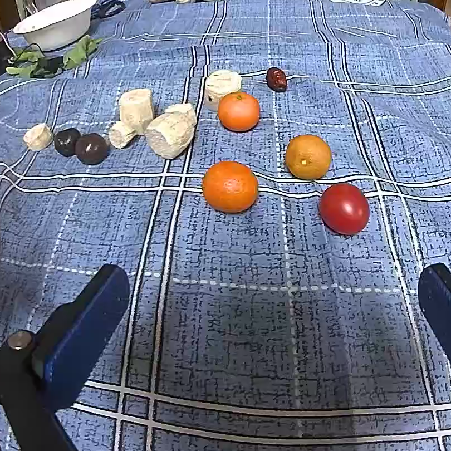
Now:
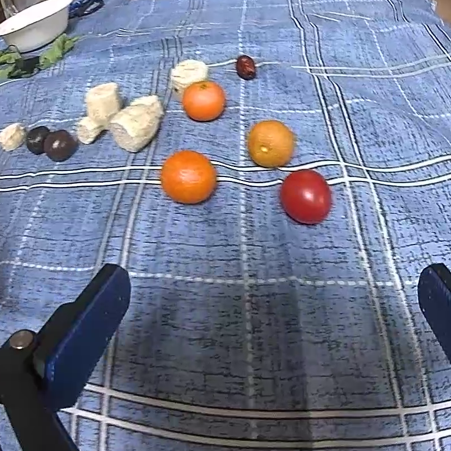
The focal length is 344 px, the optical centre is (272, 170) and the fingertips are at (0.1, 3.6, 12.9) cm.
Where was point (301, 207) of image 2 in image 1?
[341, 218]
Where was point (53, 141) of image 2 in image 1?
[86, 144]
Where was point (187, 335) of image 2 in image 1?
[233, 340]
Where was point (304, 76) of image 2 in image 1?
[334, 90]
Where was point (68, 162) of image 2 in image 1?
[100, 166]
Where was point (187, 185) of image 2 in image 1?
[231, 194]
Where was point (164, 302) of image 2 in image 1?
[209, 308]
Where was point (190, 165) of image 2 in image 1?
[233, 175]
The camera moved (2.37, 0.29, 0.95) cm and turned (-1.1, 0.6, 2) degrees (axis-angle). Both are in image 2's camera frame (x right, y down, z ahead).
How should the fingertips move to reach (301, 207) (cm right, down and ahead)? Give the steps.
In image 1: (341, 218)
Lens distortion: small
Corrected for the turn = (341, 218) rotated by (1.1, -0.6, -2) degrees = (339, 209)
Disparity in x = 339 - 301 = 38 px
Pixels from centre = 339 - 272 = 67 px
Depth = (focal length * move right - pixels from centre * move ahead) / disparity = (344 * 2.37 - 67 * 0.95) / 38 = (815.28 - 63.65) / 38 = 751.63 / 38 = 19.8 cm
Right of the camera = (x - centre x) * depth / focal length = (301 - 272) * 19.8 / 344 = 1.7 cm
Down from the camera = (y - centre y) * depth / focal length = (207 - 170) * 19.8 / 344 = 2.1 cm
Offset = (right, down, depth) - fingertips = (1.7, 2.1, 19.8) - (0.1, 3.6, 12.9) = (1.6, -1.5, 6.9) cm
Would the fingertips close on that exact spot? no
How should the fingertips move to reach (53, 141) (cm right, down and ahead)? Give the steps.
In image 1: (86, 144)
Lens distortion: too large to triangulate
Depth ≈ 23.8 cm
Right of the camera ≈ -17.7 cm
Down from the camera ≈ -2.4 cm
Offset = (right, down, depth) - fingertips = (-17.7, -2.4, 23.8) - (0.1, 3.6, 12.9) = (-17.8, -6.0, 10.9) cm
Would the fingertips close on that exact spot? no
